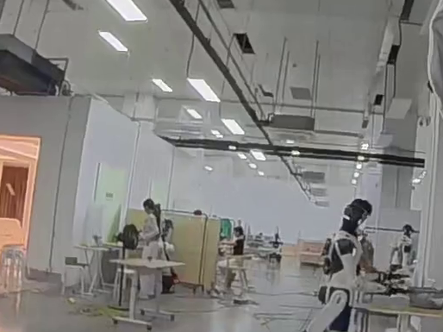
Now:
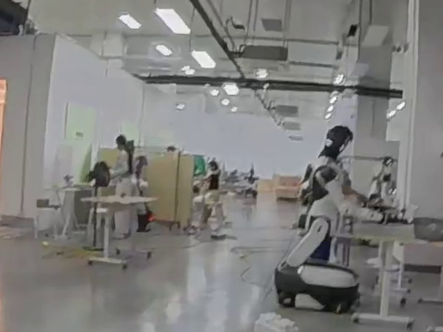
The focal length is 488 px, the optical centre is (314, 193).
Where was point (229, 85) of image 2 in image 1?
[257, 151]
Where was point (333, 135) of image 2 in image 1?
[351, 210]
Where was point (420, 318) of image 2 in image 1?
out of view
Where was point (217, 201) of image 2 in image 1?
[241, 266]
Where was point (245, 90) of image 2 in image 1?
[272, 157]
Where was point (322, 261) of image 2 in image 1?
[340, 331]
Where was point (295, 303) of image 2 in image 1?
out of view
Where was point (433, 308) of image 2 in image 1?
out of view
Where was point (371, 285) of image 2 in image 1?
out of view
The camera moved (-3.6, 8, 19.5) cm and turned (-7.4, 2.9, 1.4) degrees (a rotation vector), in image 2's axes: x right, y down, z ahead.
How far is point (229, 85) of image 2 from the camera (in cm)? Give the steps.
In image 1: (257, 151)
Lens distortion: small
With the camera's turn undone = (257, 151) rotated by (7.4, -2.9, -1.4) degrees = (229, 88)
Shift in y = 88 - 85 = 3 px, too small to triangulate
Depth by eye: about 718.9 cm
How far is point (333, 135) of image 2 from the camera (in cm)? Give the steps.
In image 1: (351, 210)
Lens distortion: small
With the camera's turn undone = (351, 210) rotated by (7.4, -2.9, -1.4) degrees = (326, 146)
Shift in y = 146 - 135 = 11 px
Pixels from centre = 146 - 193 = -47 px
Depth = (focal length * move down - pixels from centre * move ahead) / shift = (488 * 8 - (-47) * 19.5) / 11 = (3904 - (-916.5)) / 11 = 4820.5 / 11 = 438.2 cm
